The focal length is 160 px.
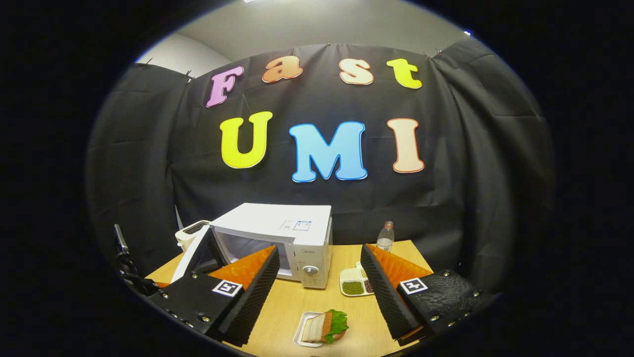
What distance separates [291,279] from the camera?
0.455 meters

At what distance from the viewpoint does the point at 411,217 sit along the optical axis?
66.5 cm

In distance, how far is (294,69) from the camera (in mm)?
626

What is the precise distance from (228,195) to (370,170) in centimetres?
73.8

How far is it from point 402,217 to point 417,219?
8.9 cm

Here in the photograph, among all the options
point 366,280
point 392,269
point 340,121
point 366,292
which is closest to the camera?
point 392,269

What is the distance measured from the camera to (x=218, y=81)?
649mm

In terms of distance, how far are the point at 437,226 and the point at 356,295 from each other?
0.595 metres

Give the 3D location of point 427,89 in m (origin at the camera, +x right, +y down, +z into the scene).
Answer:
(0.601, -0.575, 0.562)

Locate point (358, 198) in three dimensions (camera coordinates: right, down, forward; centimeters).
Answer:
(18.5, 8.5, 69.8)

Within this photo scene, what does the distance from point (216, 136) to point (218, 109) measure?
0.638 ft

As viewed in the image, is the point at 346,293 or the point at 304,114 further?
the point at 304,114

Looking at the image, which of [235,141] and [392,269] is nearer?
[392,269]

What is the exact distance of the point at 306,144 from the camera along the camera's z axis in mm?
688

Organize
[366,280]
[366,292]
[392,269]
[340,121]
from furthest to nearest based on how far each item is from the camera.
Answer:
[340,121] > [366,280] > [366,292] > [392,269]

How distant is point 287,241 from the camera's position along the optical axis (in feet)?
1.335

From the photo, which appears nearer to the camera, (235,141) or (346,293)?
(346,293)

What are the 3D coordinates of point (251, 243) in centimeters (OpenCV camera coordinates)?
(-31.1, 32.5, 63.8)

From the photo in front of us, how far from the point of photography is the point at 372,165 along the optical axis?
0.674 m

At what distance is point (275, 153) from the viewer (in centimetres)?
71.0

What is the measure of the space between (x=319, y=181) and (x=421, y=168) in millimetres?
502

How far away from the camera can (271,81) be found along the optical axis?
64.6 centimetres

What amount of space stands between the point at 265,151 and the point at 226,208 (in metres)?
0.429
